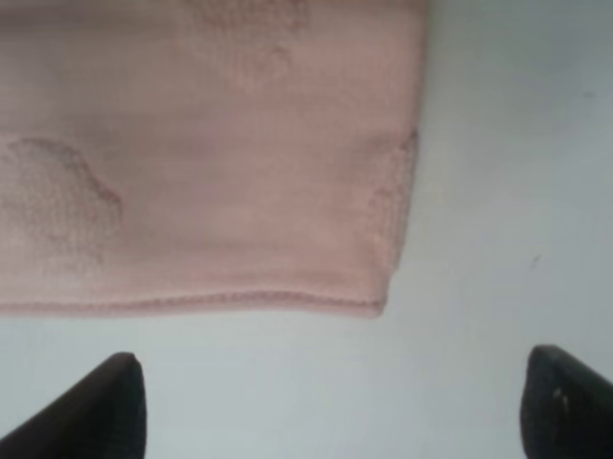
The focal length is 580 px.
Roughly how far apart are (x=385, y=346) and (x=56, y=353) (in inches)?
4.07

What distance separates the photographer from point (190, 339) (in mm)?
182

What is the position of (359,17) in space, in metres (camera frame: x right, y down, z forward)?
(0.013, -0.050, 0.139)

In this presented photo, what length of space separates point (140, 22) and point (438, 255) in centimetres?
10.3

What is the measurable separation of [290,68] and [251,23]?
14 millimetres

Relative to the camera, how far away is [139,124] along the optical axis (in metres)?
0.151

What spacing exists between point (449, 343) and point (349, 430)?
1.89 inches

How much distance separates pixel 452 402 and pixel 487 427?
19 millimetres

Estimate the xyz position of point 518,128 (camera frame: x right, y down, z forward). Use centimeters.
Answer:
(5.7, -2.6, 15.6)

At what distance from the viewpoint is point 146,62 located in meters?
0.144

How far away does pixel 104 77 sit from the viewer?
14.6 cm

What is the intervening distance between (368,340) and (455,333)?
0.091 feet

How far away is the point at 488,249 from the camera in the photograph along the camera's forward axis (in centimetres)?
17.3

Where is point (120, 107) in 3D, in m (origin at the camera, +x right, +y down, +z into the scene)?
(-0.047, -0.030, 0.149)

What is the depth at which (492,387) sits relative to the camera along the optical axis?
197mm

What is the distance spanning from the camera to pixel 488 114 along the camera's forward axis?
0.154m

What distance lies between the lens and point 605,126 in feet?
0.516

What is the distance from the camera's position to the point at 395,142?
15.5 cm
